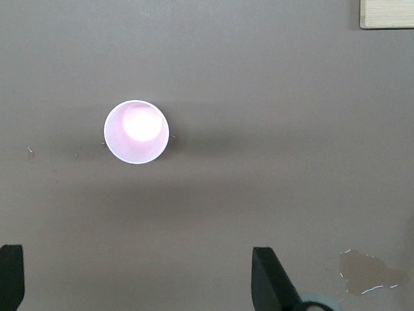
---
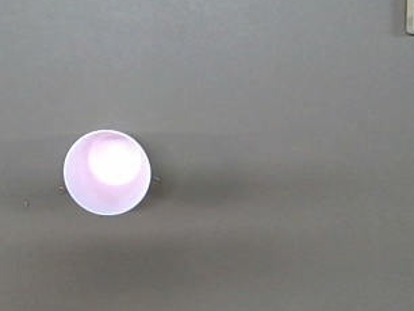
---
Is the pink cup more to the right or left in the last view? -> Left
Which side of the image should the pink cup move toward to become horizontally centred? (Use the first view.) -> Right
